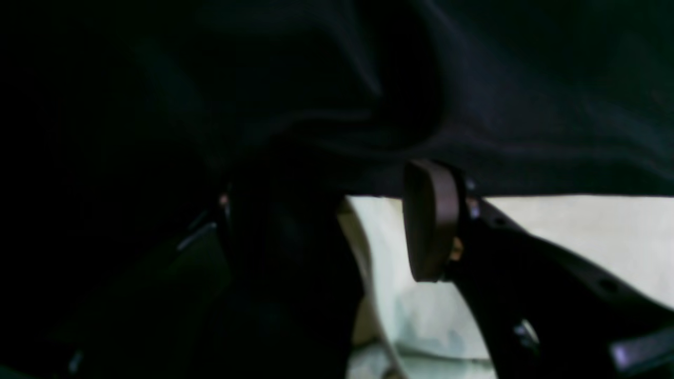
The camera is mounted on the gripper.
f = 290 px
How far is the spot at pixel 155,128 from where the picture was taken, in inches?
Estimated at 6.8 inches.

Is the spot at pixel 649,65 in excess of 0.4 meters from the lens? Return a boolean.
False

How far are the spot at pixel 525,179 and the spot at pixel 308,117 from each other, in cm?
I'd say 13.6 centimeters.

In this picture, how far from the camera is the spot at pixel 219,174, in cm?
The spot at pixel 219,174 sits about 17.8 centimeters away.

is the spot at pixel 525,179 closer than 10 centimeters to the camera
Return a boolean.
False

